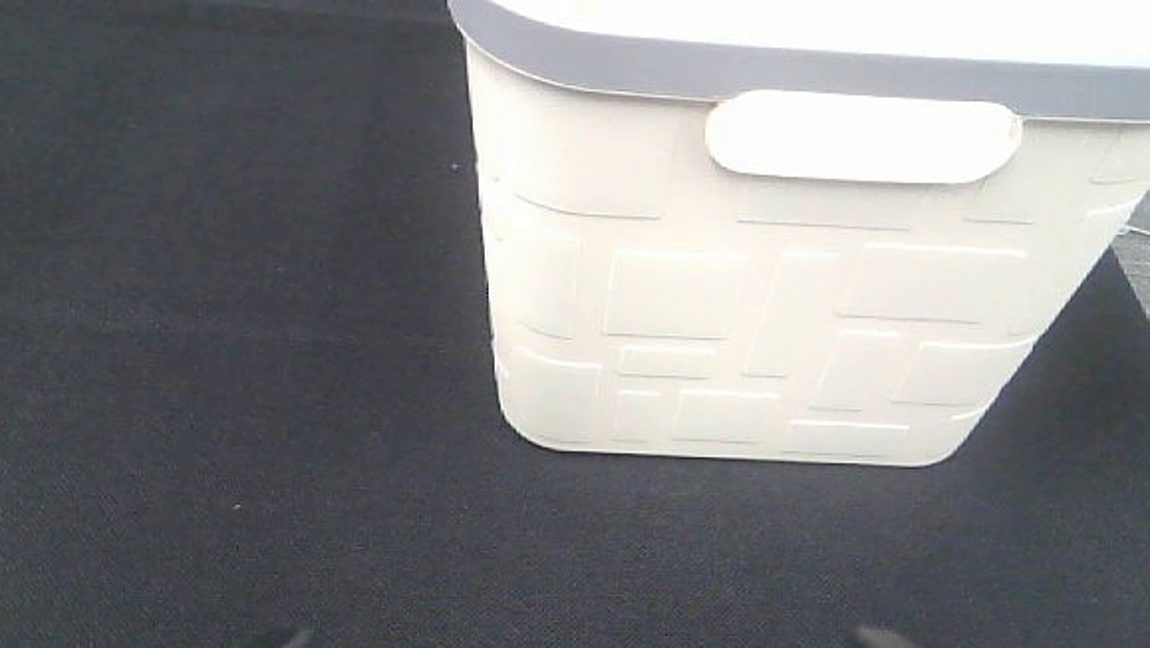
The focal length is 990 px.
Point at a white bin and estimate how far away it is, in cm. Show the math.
Location: (777, 261)
Endpoints: (483, 233), (1117, 233)
Span in pixels = 1117 − 483 = 634 px
Physical span ≈ 20.8 cm
Distance from the camera = focal length × physical span / span in pixels = 990 × 20.8 / 634 = 32.5 cm
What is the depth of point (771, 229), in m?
0.32
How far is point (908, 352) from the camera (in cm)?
37.7
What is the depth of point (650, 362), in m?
0.39
